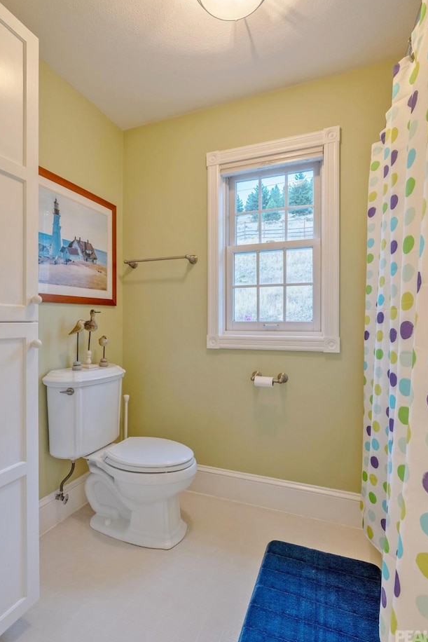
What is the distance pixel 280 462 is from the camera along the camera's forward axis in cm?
184

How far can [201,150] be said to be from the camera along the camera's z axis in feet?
6.58

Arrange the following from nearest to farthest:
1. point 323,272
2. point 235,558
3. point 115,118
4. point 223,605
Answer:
point 223,605 < point 235,558 < point 323,272 < point 115,118

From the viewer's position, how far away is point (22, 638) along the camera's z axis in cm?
108

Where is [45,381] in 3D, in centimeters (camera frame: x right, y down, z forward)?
(-85, 30, 159)

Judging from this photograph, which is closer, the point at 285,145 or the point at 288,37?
the point at 288,37

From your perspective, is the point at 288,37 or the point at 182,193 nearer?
the point at 288,37

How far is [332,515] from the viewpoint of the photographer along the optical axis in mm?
1723

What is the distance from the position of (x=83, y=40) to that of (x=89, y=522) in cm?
246

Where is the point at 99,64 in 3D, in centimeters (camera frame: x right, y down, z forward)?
(-60, -136, 164)

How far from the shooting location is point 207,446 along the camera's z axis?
2011 mm

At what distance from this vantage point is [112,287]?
2.13m

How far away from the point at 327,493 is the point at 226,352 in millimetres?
960

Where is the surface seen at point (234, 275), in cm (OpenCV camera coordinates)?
(13, -30, 204)

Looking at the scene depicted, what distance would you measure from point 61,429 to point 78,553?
1.86 feet

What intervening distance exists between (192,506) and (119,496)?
1.67 feet

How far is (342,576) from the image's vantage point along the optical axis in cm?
135

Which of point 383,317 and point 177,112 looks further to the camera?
point 177,112

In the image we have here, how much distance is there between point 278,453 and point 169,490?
0.69 meters

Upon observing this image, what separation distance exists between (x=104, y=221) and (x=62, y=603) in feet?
6.35

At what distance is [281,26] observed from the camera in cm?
141

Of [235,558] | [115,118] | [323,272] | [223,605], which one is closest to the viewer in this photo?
[223,605]

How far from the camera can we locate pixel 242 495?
1.92 m
